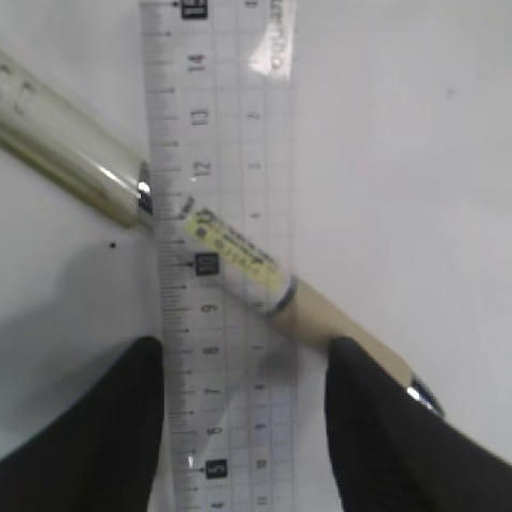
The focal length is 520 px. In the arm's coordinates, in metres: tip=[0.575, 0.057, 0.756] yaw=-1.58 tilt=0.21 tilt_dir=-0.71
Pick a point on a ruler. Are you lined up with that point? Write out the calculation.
Ruler: pixel (221, 91)
Going straight down, the gripper lands at: (241, 377)
Gap right in the picture ≈ -0.007 m
Gap up in the picture ≈ 0.063 m
Picture right, in the arm's axes = (cos(yaw), sin(yaw)) = (cos(-1.58), sin(-1.58)) = (-0.009, -1.000)
Picture up, in the arm's axes = (-sin(yaw), cos(yaw)) = (1.000, -0.009)
Move = gap right × picture right + gap up × picture up = -0.007 × (-0.009, -1.000) + 0.063 × (1.000, -0.009) = (0.063, 0.006) m
Target = tip + move = (0.575, 0.057) + (0.063, 0.006) = (0.638, 0.063) m
Length of the move = √(0.063² + 0.006²) = 0.063 m
Lined up (within 0.02 m)? 0.063 ≥ 0.02, so no
